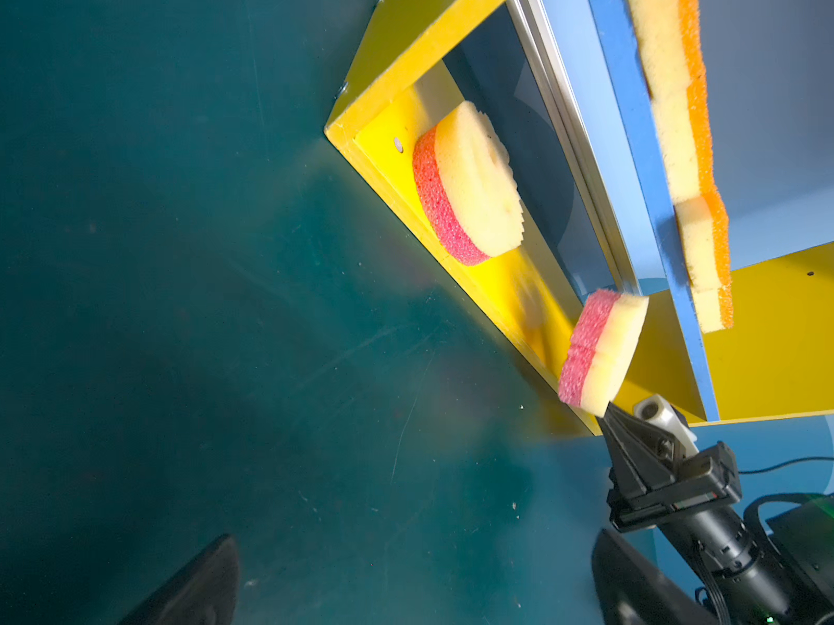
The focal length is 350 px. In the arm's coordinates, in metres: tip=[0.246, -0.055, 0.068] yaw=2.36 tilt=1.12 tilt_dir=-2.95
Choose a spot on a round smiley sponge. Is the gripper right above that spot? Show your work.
Round smiley sponge: at (466, 187)
Spot straight below the gripper: (285, 536)
Error right in the picture ≈ 0.075 m
Error up in the picture ≈ 0.184 m
Picture right, in the arm's axes = (cos(yaw), sin(yaw)) = (cos(2.36), sin(2.36)) = (-0.710, 0.704)
Picture up, in the arm's axes = (-sin(yaw), cos(yaw)) = (-0.704, -0.710)
Move = error right × picture right + error up × picture up = 0.075 × (-0.710, 0.704) + 0.184 × (-0.704, -0.710) = (-0.183, -0.078) m
New position = tip + move = (0.246, -0.055) + (-0.183, -0.078) = (0.063, -0.133) m
Length of the move = √((-0.183)² + (-0.078)²) = 0.199 m
Lined up (within 0.02 m)? 0.199 ≥ 0.02, so no
